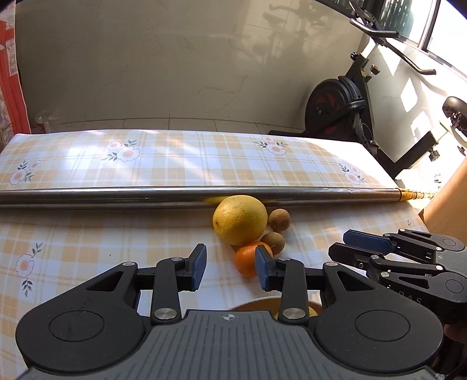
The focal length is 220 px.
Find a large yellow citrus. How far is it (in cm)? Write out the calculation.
Pixel: (240, 217)
Edge pixels: (214, 211), (264, 228)
Apparent size = √((264 - 214)² + (228 - 211)²) = 53 px
Physical size ≈ 5.6 cm
Distance from the camera = focal length · physical size / apparent size = 220 · 5.6 / 53 = 23.2 cm
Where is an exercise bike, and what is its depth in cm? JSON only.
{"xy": [338, 112], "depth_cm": 101.9}
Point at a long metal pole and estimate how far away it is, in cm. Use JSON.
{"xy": [145, 197], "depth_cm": 24.3}
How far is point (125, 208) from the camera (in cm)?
24.1
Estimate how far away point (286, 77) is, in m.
1.250
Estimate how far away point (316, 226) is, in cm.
29.6
